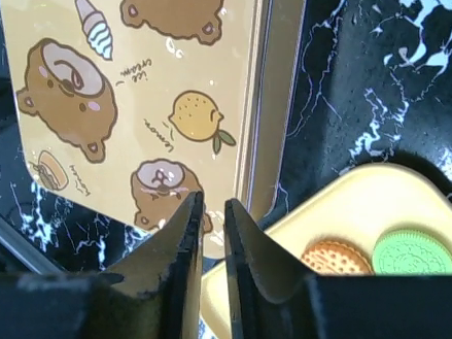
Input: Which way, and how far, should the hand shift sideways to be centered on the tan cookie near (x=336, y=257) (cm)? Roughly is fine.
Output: right: 8 cm
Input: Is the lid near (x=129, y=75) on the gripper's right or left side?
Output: left
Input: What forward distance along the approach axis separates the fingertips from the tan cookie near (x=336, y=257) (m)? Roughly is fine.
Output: 0.03 m
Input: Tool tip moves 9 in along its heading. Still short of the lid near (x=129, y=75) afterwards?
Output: no
